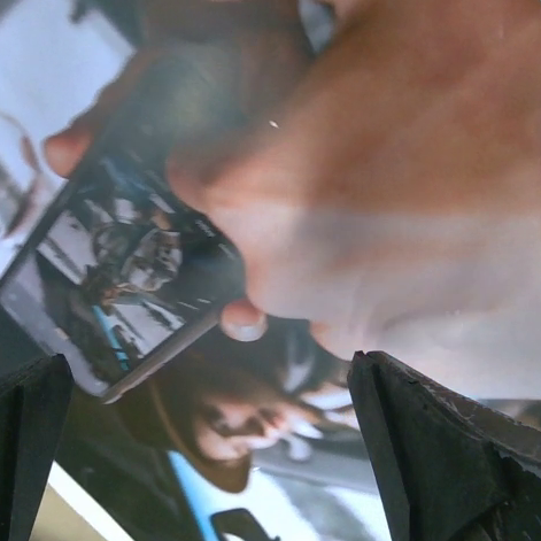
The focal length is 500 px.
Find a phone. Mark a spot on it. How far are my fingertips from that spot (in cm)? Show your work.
Where the fingertips would meet: pixel (213, 364), depth ~ 14.8 cm
Phone: pixel (122, 280), depth ~ 18.4 cm
Ahead = object depth - fingertip depth = 18.4 - 14.8 = 3.6 cm
Right of the fingertips ~ -3.6 cm
Down from the fingertips ~ -2.5 cm
Straight-line distance = sqrt(ahead**2 + right**2 + down**2) = sqrt(3.6**2 + (-3.6)**2 + (-2.5)**2) = 5.7 cm
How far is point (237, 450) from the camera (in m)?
0.210
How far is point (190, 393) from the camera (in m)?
0.202
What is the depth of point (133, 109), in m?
0.150
